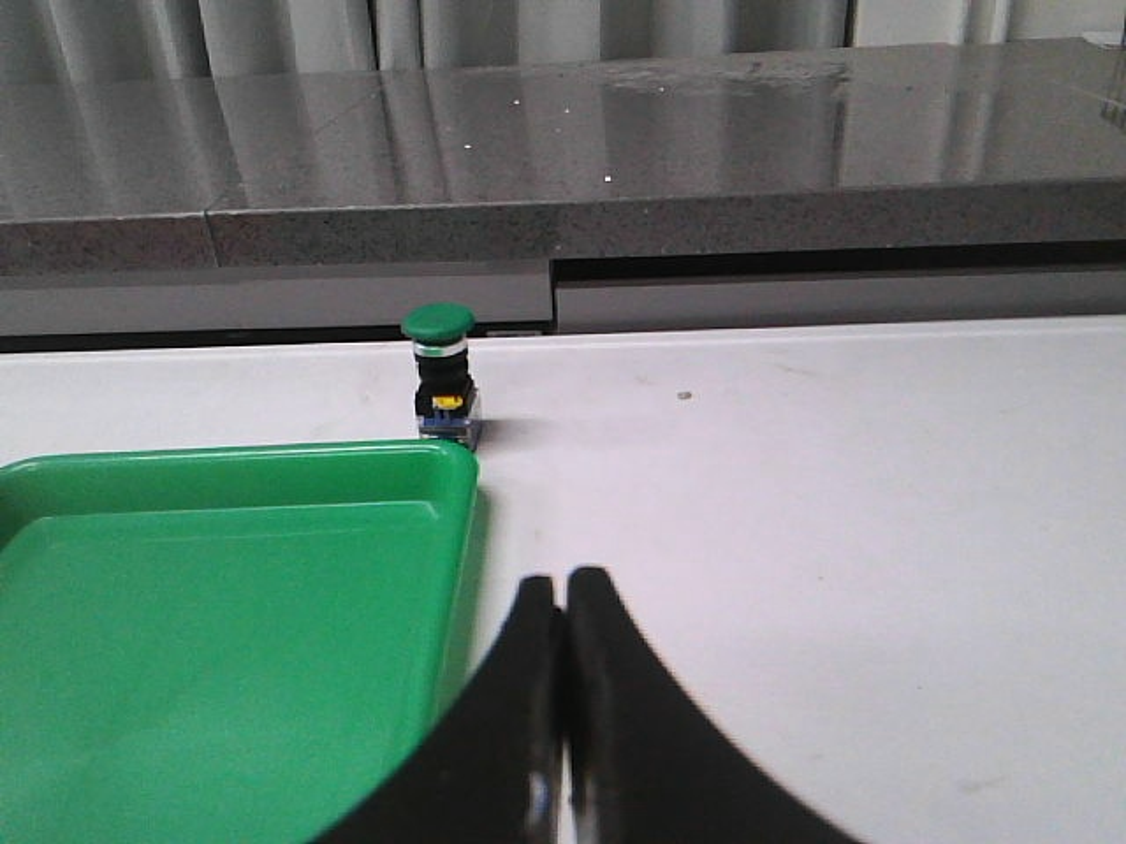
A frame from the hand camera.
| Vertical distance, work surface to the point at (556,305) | 1.8 centimeters. |
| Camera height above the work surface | 25.8 centimeters. |
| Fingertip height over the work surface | 17.3 centimeters. |
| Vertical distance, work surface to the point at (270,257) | 6.8 centimeters. |
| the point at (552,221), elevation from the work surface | 8.5 centimeters. |
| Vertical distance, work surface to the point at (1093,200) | 8.4 centimeters. |
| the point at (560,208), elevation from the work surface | 9.3 centimeters. |
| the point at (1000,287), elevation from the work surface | 2.0 centimeters. |
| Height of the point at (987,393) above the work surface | 0.0 centimeters. |
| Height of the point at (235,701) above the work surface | 0.0 centimeters. |
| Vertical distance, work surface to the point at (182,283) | 4.8 centimeters. |
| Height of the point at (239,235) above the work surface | 8.4 centimeters. |
